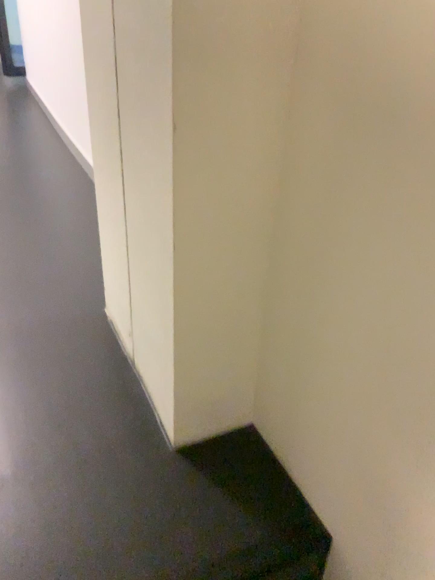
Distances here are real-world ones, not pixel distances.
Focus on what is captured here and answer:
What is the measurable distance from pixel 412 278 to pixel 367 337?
0.41ft

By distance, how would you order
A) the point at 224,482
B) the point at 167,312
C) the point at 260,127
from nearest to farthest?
the point at 260,127, the point at 167,312, the point at 224,482

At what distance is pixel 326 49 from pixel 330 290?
1.08 feet

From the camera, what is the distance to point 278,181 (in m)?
0.80

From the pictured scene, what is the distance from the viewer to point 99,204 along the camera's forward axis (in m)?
1.19

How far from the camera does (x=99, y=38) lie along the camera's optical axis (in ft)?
3.05

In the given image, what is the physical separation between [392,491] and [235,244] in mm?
439

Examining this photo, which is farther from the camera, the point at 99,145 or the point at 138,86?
the point at 99,145

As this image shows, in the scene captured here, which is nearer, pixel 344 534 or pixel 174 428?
pixel 344 534

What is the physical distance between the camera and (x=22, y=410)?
1086 mm

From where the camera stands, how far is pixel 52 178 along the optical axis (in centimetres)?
247

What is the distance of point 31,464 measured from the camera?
3.19 feet

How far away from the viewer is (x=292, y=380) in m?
0.88

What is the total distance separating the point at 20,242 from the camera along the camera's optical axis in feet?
6.09

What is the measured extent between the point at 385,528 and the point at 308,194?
50 cm

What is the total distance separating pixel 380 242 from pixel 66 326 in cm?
101

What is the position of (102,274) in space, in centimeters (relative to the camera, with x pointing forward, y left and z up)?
(151, 36, 3)

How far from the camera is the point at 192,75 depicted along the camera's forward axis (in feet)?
2.14

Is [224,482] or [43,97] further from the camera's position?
[43,97]

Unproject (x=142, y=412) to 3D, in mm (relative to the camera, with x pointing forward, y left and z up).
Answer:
(1093, 166, -289)

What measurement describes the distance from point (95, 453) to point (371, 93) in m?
0.83

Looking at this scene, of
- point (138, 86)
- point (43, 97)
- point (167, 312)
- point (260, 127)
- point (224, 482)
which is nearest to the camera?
point (260, 127)

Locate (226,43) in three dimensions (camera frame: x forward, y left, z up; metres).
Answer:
(0.65, -0.01, 0.32)
